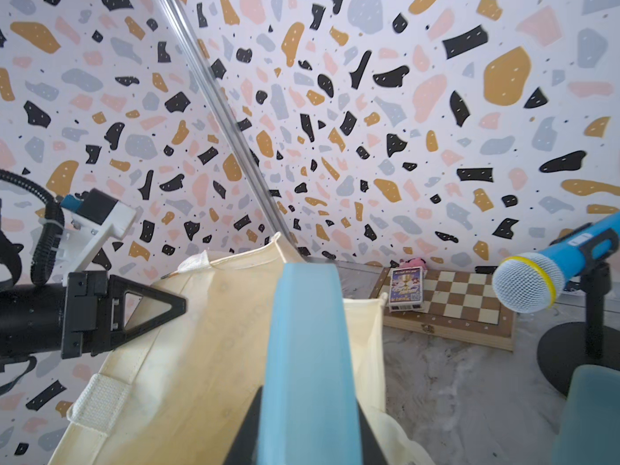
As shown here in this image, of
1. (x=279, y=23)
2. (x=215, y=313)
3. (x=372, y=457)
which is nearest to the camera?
(x=372, y=457)

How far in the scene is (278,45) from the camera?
1.846 ft

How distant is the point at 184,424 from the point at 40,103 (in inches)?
22.06

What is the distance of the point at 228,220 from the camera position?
77.0cm

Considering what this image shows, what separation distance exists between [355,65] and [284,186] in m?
0.343

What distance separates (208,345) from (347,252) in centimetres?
50.0

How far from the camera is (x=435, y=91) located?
0.456 m

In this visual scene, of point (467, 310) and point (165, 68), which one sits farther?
point (165, 68)

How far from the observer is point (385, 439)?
0.638ft

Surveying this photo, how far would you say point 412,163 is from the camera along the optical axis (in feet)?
1.773

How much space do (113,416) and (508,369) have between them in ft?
1.602

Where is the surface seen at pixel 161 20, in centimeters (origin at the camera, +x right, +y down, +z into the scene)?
(-32.2, -42.9, 63.5)

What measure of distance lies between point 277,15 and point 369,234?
447 mm

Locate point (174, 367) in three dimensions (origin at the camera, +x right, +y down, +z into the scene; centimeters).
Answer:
(-14.1, 13.0, 30.7)

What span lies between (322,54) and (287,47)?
7.5cm

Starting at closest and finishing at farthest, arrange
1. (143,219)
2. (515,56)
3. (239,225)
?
(515,56) < (143,219) < (239,225)

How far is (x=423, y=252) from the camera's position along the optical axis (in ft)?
2.076

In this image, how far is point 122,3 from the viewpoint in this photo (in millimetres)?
585

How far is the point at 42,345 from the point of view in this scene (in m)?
0.244

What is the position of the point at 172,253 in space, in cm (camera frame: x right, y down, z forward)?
(-31.7, 4.5, 67.9)

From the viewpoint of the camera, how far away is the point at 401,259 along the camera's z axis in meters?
0.664

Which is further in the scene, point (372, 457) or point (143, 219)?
point (143, 219)

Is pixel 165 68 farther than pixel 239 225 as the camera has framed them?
No
